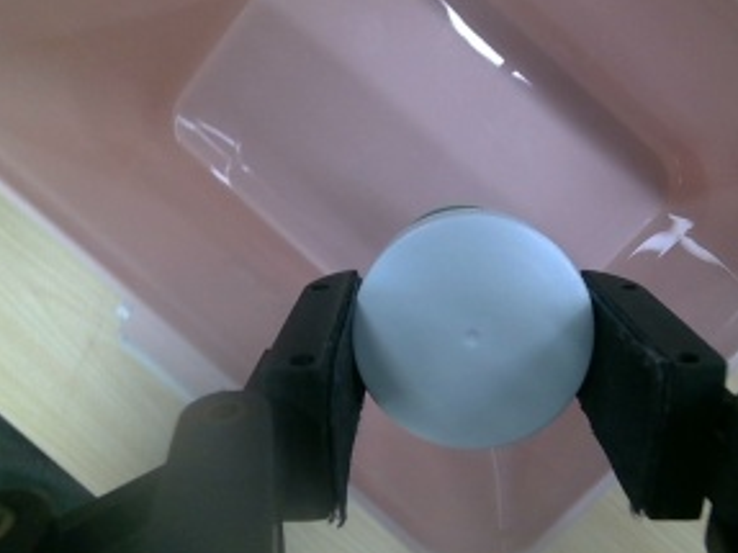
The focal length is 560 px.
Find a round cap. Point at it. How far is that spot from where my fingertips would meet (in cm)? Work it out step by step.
Where the fingertips would meet: pixel (462, 315), depth: about 11.2 cm
Round cap: pixel (474, 312), depth: about 9.0 cm
Ahead = object depth - fingertip depth = 9.0 - 11.2 = -2.2 cm
Right of the fingertips: about 0.0 cm
Down from the fingertips: about -0.2 cm
Straight-line distance = sqrt(ahead^2 + right^2 + down^2) = sqrt((-2.2)^2 + 0.0^2 + (-0.2)^2) = 2.2 cm
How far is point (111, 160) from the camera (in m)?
0.206
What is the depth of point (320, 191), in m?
0.266
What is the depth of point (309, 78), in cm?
25.8
